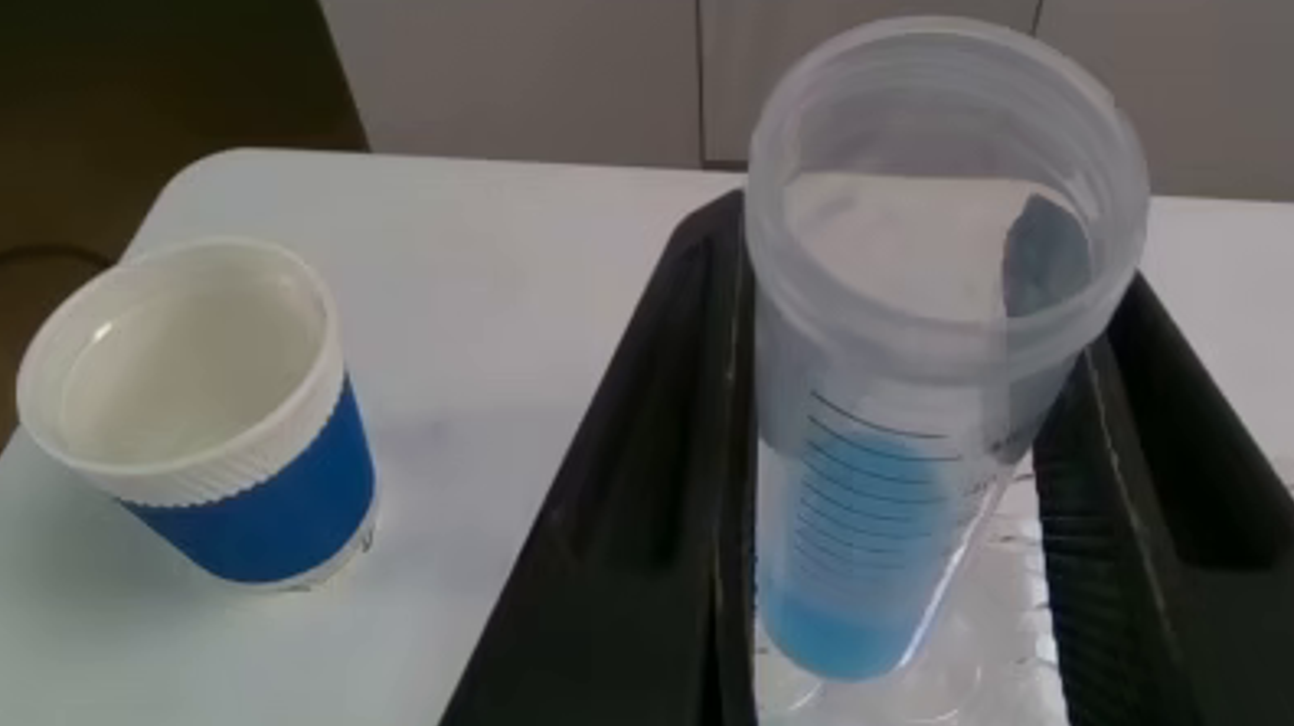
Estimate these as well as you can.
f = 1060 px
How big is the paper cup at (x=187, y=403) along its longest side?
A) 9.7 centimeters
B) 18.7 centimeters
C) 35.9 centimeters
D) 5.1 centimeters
A) 9.7 centimeters
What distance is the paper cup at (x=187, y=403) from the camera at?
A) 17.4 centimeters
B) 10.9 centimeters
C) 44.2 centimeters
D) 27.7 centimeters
D) 27.7 centimeters
